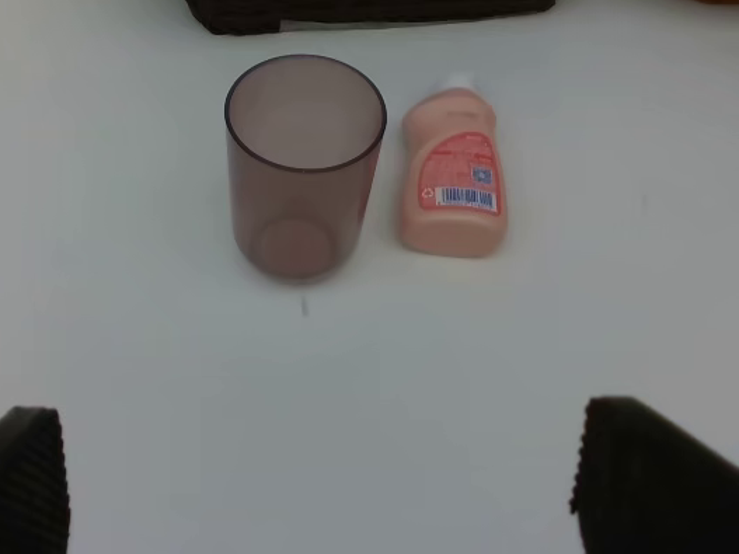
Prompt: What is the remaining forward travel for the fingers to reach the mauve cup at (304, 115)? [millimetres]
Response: 262

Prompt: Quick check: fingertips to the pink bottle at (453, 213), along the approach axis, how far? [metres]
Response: 0.280

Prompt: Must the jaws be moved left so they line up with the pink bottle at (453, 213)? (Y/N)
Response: N.

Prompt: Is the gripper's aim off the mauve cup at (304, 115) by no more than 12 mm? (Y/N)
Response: N.

